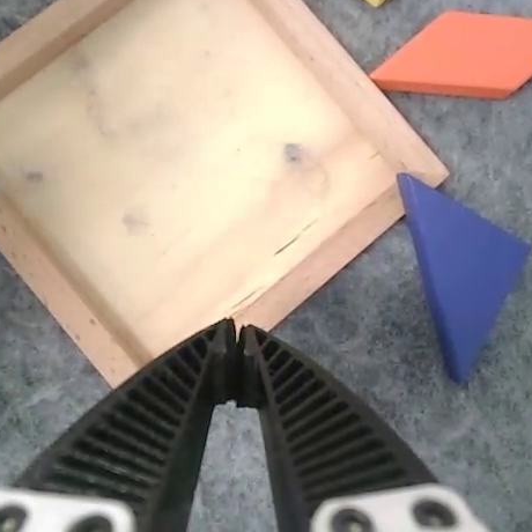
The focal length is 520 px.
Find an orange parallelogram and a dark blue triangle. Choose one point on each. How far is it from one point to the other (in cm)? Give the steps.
Orange parallelogram: at (473, 57), depth ≈ 17.5 cm
Dark blue triangle: at (462, 266), depth ≈ 16.4 cm
Offset across the image ≈ 6.9 cm
Depth offset = 17.5 - 16.4 = 1.1 cm
Total distance = sqrt(offset across the image^2 + depth offset^2) = sqrt(6.9^2 + 1.1^2) = 7.0 cm
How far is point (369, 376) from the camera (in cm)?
17.0
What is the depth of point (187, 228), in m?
0.171
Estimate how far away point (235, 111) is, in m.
0.175
